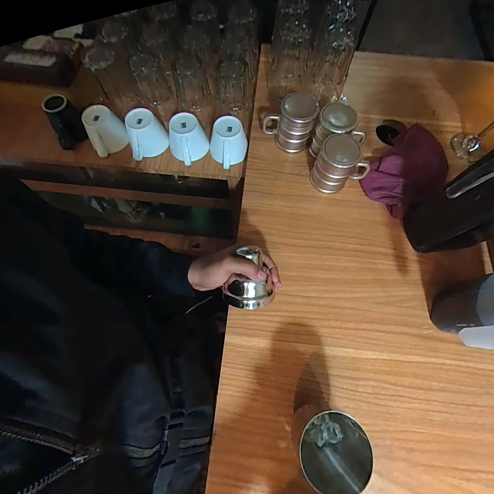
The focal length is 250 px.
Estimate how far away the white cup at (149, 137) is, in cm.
55.3
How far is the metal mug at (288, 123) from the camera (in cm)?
51.4
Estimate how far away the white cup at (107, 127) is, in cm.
55.2
